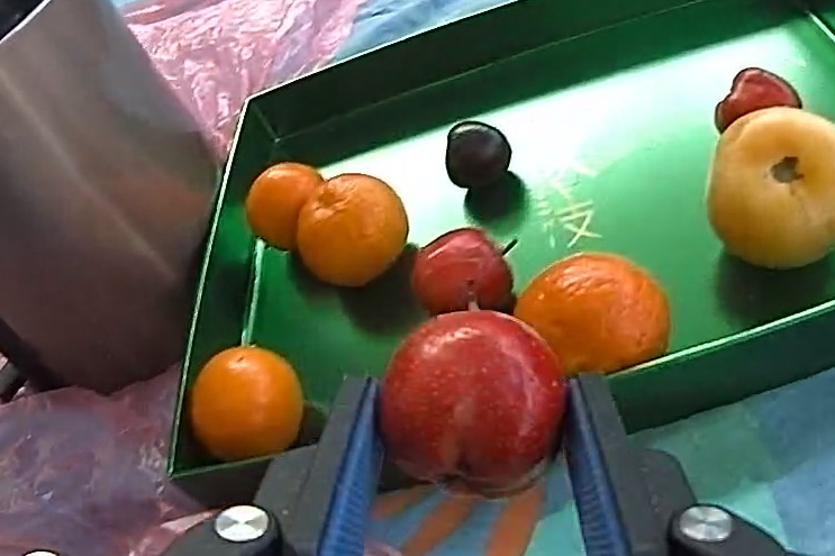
[request] How far away does the yellow apple located at (784, 185) sit from the point where this was shot (centimetres)? Use a full sentence.
[reply] The camera sees the yellow apple located at (784, 185) at a depth of 19.5 cm.
[request] For a two-finger grasp, how wide is the red apple located at (472, 410) (centimetres)? Use a full sentence.
[reply] The red apple located at (472, 410) is approximately 3.1 cm in width.
[request] Which is more close to camera, the dark plum located at (478, 152) or the red apple located at (472, 410)? Use a full sentence.
[reply] Checking the dark plum located at (478, 152) against the red apple located at (472, 410), the one with less depth is the red apple.
[request] If you measured straight from the yellow apple located at (784, 185) to the red apple located at (472, 410) with a ruler, what would you get (centimetres)? Use a full sentence.
[reply] Taking depth into account, the yellow apple located at (784, 185) and the red apple located at (472, 410) are 13.6 cm apart.
